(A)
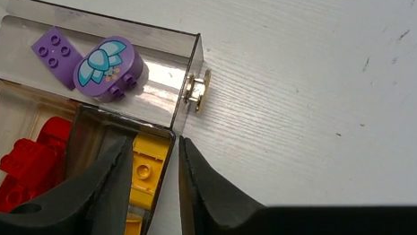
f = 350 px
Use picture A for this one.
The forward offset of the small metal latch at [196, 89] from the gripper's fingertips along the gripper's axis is 119 mm.
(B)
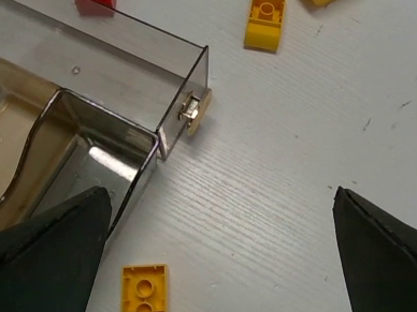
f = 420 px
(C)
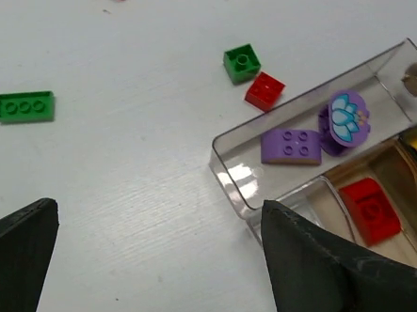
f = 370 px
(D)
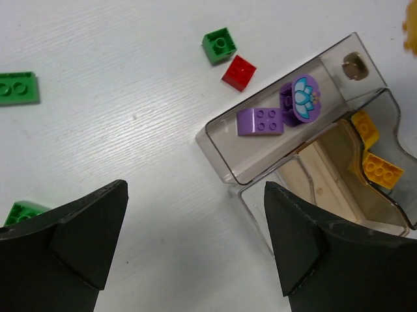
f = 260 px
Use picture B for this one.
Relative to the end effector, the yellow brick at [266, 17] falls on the right.
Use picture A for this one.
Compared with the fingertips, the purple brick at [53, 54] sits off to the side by 108 mm left.
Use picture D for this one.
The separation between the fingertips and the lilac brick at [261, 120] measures 199 mm.
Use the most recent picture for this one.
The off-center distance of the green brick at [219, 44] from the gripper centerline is 24 mm right.
